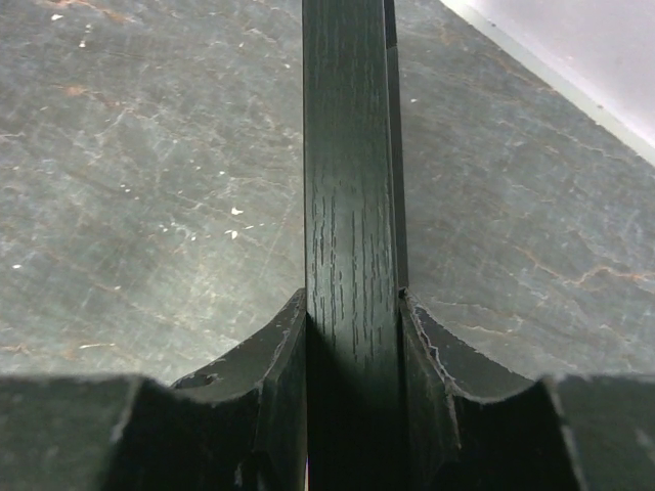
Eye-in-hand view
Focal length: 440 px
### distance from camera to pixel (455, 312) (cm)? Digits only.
44.8

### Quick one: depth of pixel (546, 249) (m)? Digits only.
0.458

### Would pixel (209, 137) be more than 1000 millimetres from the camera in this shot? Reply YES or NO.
NO

